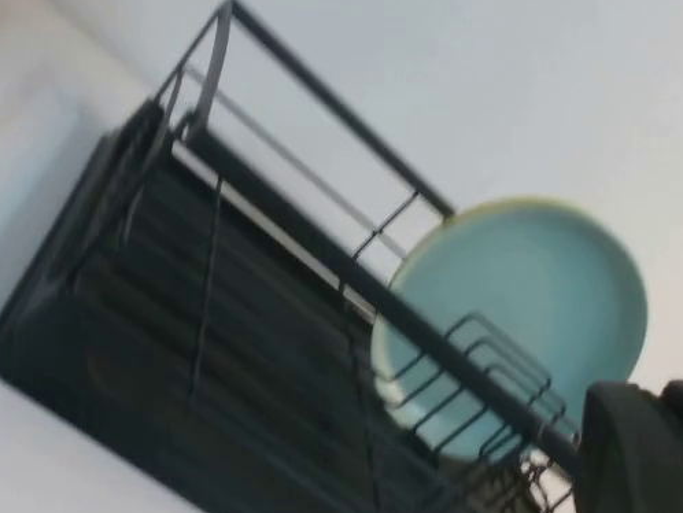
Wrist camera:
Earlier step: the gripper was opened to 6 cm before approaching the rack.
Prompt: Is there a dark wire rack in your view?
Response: Yes, there is a dark wire rack in view.

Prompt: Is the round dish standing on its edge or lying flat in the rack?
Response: It is standing on its edge in the rack.

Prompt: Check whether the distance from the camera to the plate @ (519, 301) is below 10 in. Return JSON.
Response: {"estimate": false}

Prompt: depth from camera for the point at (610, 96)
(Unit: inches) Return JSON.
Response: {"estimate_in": 28.9}

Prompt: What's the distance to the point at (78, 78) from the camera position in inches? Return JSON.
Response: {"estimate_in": 26.4}

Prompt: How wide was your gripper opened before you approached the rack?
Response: It was opened to 6 cm.

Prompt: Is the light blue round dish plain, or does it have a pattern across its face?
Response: Its face is plain, with no pattern across it.

